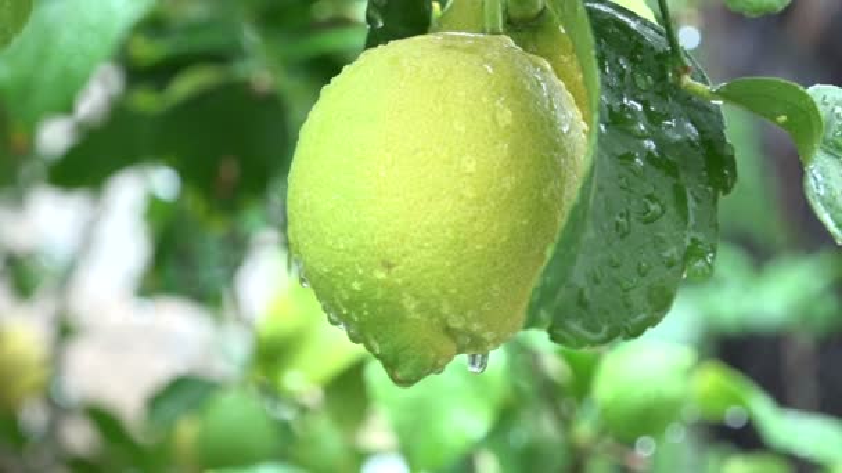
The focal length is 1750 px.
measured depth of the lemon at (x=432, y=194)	0.413 metres
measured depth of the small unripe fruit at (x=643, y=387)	0.811 metres
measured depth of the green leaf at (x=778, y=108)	0.424 metres
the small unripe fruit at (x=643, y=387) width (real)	0.051 metres
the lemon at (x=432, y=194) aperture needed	0.065 metres
